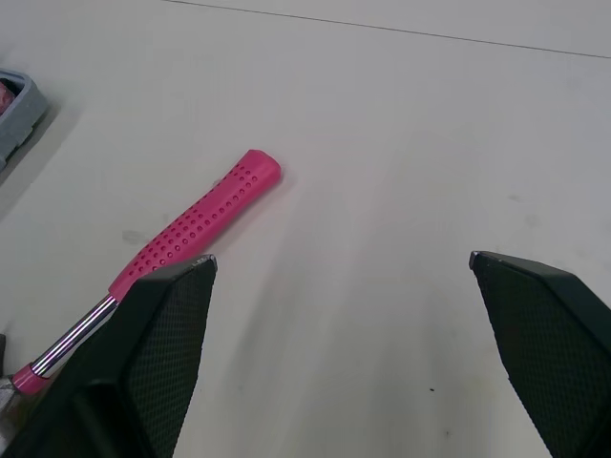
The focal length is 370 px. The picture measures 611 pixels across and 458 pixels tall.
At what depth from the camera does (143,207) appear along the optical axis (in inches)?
7.89

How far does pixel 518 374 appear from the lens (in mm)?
80

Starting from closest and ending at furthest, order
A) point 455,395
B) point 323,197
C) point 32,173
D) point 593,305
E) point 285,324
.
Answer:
point 593,305 → point 455,395 → point 285,324 → point 323,197 → point 32,173

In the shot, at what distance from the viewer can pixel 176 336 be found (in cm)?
7.3

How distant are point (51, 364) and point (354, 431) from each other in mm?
131

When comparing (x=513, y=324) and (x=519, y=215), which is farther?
(x=519, y=215)

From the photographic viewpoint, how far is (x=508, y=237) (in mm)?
169

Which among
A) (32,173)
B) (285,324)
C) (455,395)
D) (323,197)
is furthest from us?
(32,173)

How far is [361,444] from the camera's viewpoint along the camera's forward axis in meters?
0.136

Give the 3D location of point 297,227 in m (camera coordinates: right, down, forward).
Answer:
(-0.005, -0.002, 0.185)

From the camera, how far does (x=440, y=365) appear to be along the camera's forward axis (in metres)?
0.143

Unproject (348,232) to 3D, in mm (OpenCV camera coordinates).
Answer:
(20, 0, 180)

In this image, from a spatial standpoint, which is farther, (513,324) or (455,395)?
(455,395)

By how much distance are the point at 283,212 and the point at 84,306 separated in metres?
0.105

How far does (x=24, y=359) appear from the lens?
0.557 feet

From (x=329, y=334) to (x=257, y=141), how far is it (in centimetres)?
11.6

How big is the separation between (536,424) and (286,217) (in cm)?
13.5

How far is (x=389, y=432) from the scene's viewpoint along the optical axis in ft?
0.446

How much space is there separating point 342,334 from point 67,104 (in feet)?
0.772

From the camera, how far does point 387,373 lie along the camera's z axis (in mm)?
146

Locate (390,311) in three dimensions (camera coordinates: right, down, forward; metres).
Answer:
(0.035, 0.033, 0.158)

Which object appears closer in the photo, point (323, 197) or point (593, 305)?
point (593, 305)

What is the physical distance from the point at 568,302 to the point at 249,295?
0.128 metres
